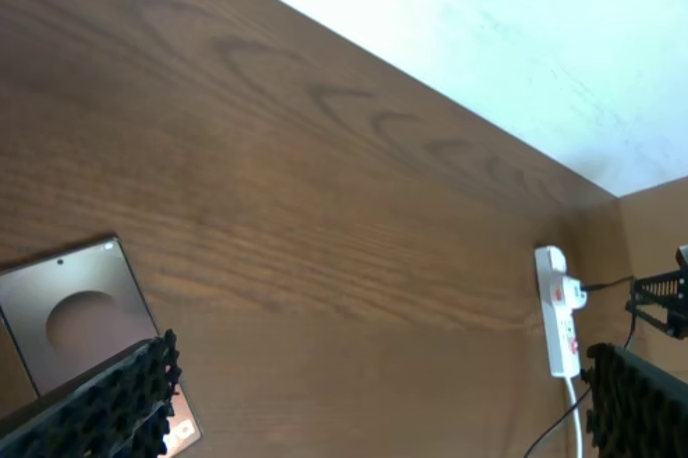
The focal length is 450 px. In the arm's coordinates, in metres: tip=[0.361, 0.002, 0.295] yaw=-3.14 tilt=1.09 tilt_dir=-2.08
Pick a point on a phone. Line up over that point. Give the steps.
Phone: pixel (75, 313)
Spot straight below the gripper: (76, 396)
Offset right in the image ~ -0.016 m
Offset up in the image ~ 0.051 m
Image right, in the arm's axes = (cos(yaw), sin(yaw)) = (cos(-3.14), sin(-3.14)) = (-1.000, -0.002)
Image up, in the arm's axes = (-sin(yaw), cos(yaw)) = (0.002, -1.000)
Move = offset right * image right + offset up * image up = -0.016 * (-1.000, -0.002) + 0.051 * (0.002, -1.000) = (0.016, -0.051) m
New position = tip + move = (0.361, 0.002) + (0.016, -0.051) = (0.377, -0.049) m
Length of the move = sqrt(0.016**2 + (-0.051)**2) = 0.053 m
Already lined up (within 0.02 m)? 0.053 >= 0.02, so no
